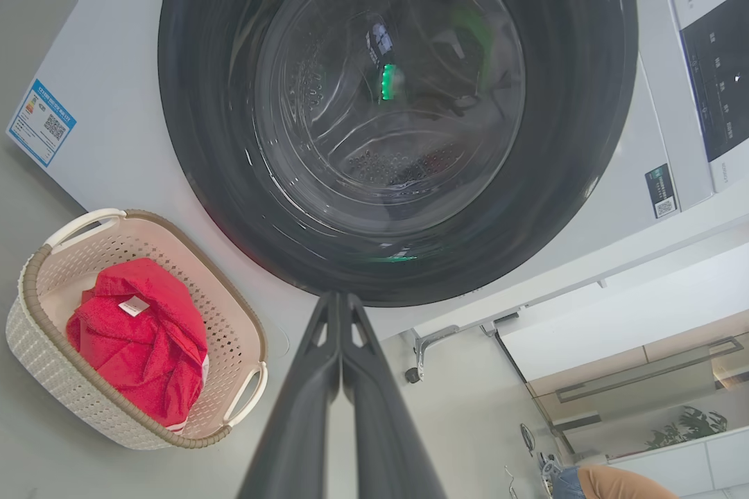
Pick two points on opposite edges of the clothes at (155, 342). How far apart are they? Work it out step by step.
Actual size ≈ 17.9 cm
Edges: (91, 290), (203, 380)
Size in the image = √((203 − 91)² + (380 − 290)²) = 144 px
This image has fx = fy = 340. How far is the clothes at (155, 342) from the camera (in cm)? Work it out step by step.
Depth = focal length × actual size ÷ size in the image = 340 × 17.9 ÷ 144 = 42.3 cm
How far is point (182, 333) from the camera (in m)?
0.445
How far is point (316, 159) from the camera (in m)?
0.453
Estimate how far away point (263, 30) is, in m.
0.370
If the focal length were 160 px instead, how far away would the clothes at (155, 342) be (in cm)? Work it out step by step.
Depth = focal length × actual size ÷ size in the image = 160 × 17.9 ÷ 144 = 19.9 cm
